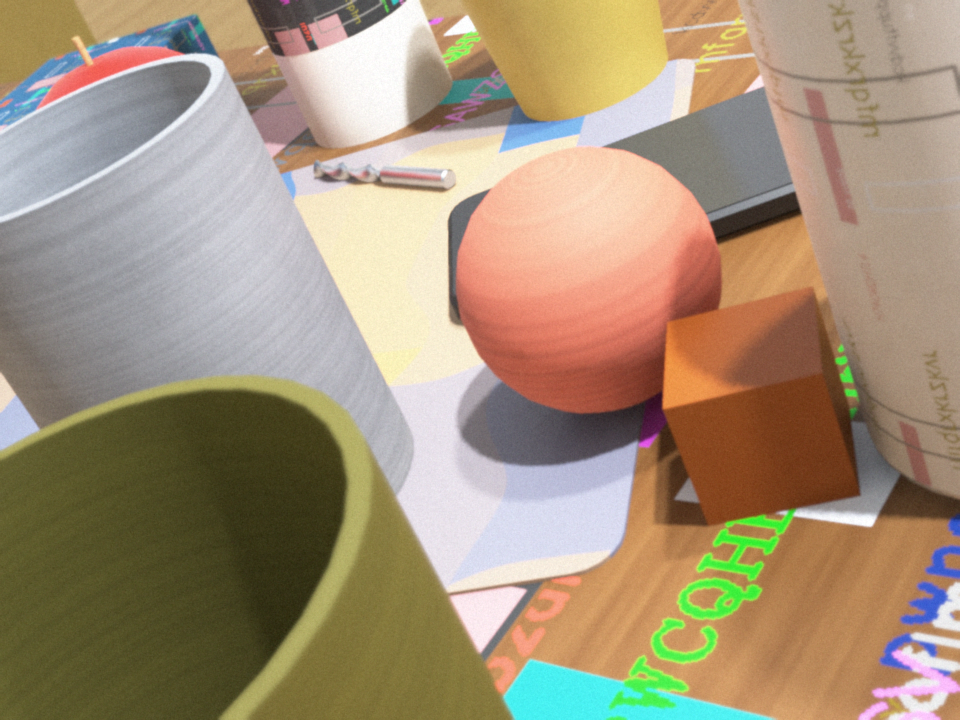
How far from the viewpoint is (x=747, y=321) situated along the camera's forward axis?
0.275 meters

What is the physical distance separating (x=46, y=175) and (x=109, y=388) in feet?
0.238

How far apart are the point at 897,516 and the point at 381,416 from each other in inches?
4.76

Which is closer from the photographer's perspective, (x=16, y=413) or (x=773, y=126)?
(x=773, y=126)

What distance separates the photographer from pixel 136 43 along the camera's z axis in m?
0.631

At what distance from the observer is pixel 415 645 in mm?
155

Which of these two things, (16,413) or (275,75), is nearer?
(16,413)

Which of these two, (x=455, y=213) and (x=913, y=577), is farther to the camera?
(x=455, y=213)

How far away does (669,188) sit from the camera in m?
0.295

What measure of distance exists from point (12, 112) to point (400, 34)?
7.88 inches

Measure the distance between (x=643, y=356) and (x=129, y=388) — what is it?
0.349 feet

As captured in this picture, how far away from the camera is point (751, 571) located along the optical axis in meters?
0.262

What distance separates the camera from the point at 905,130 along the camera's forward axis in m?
0.209

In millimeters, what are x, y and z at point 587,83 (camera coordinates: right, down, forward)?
(36, -92, 461)

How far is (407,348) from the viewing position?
1.255ft

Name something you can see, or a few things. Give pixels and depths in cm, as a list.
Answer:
- ball [584, 277]: 28.2 cm

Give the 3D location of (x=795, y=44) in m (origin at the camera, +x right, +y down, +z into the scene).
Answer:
(0.048, -0.048, 0.213)

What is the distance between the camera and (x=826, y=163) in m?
0.224
